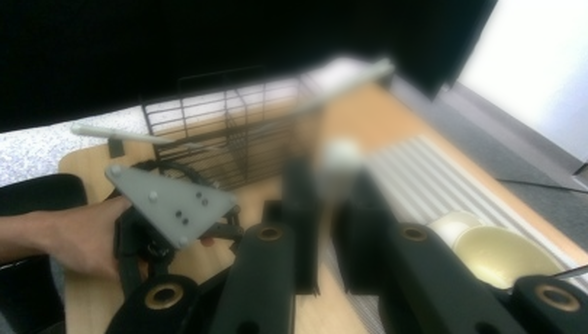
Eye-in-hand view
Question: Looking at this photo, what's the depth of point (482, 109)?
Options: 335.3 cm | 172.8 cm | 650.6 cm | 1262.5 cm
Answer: 172.8 cm

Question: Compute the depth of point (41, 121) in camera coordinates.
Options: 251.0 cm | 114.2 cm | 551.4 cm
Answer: 114.2 cm

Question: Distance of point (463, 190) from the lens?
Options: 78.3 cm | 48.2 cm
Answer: 48.2 cm

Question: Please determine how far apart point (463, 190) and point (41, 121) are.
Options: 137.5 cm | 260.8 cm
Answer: 137.5 cm

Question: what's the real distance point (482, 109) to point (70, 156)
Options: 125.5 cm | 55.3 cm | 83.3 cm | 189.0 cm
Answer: 189.0 cm

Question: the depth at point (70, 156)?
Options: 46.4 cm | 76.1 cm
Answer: 46.4 cm

